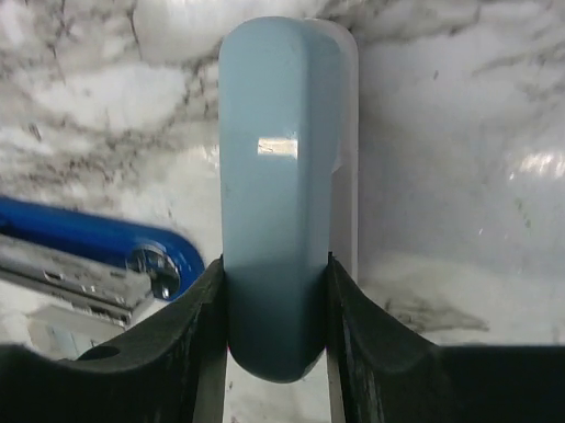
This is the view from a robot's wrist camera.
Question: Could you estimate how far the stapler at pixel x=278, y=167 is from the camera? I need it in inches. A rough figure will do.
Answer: Approx. 4 in

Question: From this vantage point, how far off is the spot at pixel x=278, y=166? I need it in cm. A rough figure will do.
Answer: Approx. 11 cm

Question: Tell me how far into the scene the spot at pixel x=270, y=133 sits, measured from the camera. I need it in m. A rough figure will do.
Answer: Approx. 0.11 m

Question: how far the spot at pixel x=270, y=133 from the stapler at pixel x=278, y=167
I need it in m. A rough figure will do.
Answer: Approx. 0.01 m

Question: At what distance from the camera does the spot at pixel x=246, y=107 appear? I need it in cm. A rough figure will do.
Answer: Approx. 11 cm

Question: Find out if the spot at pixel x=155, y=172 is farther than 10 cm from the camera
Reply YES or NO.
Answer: YES

